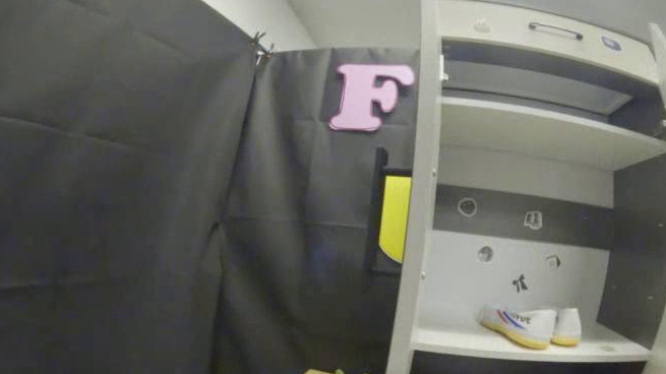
Of the point at (556,119) and the tall pale-grey shoe cabinet seen at (547,153), the shallower in depth is the point at (556,119).
Of the point at (455,200) and the point at (189,45), the more remote from the camera is the point at (189,45).
The difference in camera distance, the point at (352,308) minus the point at (557,117), is 527 millimetres.
